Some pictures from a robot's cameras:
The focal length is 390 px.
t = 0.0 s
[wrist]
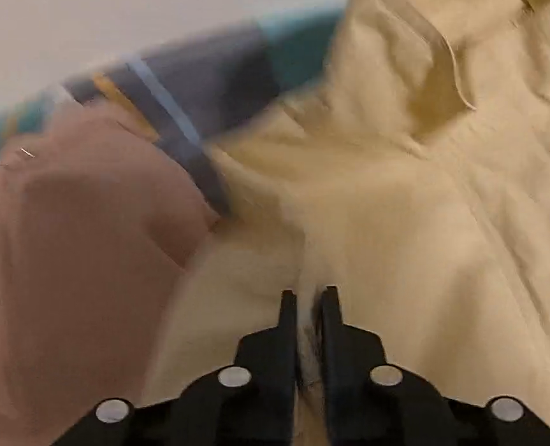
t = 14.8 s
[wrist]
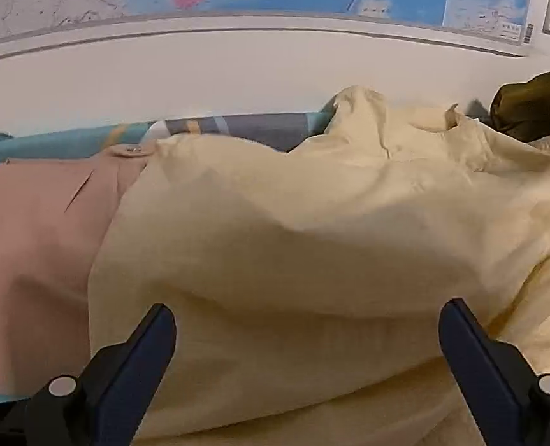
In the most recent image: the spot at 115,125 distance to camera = 394mm.
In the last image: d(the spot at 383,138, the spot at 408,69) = 100mm.
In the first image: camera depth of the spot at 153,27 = 243mm.
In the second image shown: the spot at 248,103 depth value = 410mm.
